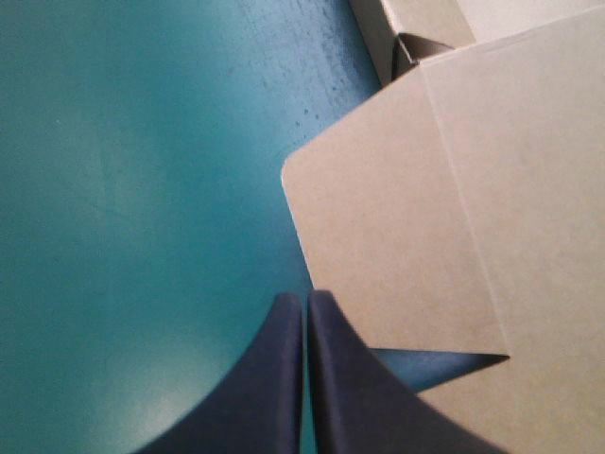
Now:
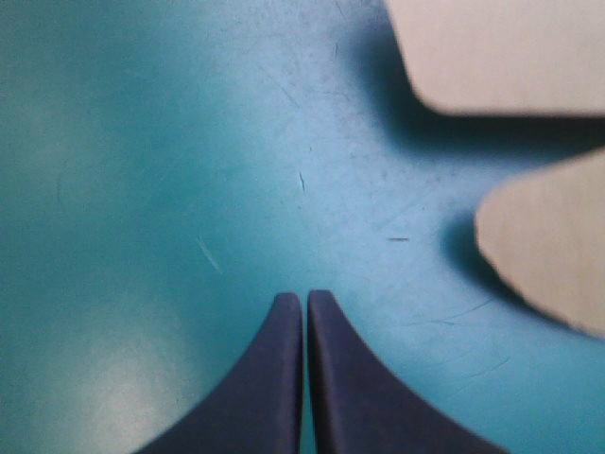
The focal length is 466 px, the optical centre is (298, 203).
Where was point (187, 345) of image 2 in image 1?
hidden
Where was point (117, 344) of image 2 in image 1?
hidden
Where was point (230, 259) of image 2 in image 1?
hidden
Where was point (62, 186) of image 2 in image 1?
[200, 296]
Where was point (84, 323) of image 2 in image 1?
hidden
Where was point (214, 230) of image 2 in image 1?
hidden
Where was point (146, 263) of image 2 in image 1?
hidden
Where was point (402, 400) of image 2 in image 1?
on the gripper
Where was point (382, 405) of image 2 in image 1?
on the gripper
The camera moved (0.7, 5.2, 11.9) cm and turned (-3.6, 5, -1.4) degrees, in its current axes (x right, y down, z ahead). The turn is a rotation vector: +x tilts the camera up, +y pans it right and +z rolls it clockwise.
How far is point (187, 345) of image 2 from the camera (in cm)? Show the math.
Match in image 1: hidden, so can't triangulate
Estimated depth ≈ 20.3 cm
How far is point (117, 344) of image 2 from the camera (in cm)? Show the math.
Match in image 1: hidden, so can't triangulate
Estimated depth ≈ 20.4 cm
